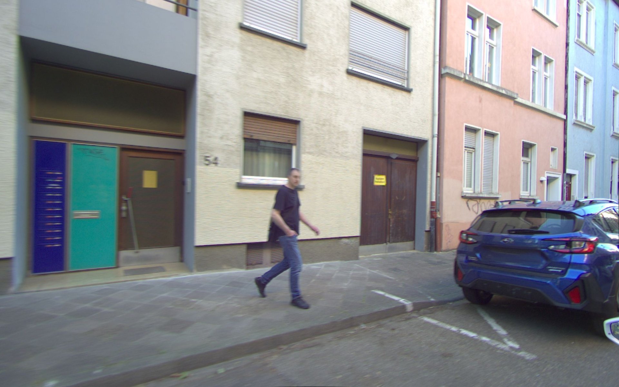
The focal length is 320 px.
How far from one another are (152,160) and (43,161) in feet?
5.09

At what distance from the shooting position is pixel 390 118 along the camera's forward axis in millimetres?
7860

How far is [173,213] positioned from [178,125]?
1.60 meters

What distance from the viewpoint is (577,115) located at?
1455 cm

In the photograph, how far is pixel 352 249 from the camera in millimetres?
7349

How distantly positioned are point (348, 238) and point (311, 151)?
6.95 ft

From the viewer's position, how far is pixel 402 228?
8.67 metres

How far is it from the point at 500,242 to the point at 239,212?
4114 mm

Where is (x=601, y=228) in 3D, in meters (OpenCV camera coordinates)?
(3.62, 0.39, 3.97)

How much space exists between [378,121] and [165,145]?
186 inches

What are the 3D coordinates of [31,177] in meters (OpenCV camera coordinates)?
(-4.28, -0.27, 4.85)

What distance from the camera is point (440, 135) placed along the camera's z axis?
8.83m

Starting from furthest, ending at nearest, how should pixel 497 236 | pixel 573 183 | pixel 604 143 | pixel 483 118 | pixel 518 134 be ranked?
pixel 604 143 > pixel 573 183 > pixel 518 134 > pixel 483 118 > pixel 497 236

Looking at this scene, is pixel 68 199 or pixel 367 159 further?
pixel 367 159

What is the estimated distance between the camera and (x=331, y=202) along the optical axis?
692 centimetres

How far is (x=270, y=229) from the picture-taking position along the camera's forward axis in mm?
4173

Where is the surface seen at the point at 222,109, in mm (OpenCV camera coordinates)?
(-1569, -1456, 5572)

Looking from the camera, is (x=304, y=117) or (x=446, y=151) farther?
(x=446, y=151)

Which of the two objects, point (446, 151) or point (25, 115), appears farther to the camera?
point (446, 151)

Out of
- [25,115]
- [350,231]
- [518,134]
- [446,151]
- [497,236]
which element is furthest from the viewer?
[518,134]

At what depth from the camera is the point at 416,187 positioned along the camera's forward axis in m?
8.89

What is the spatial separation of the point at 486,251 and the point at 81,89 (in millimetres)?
6560

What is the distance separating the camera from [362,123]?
734 centimetres
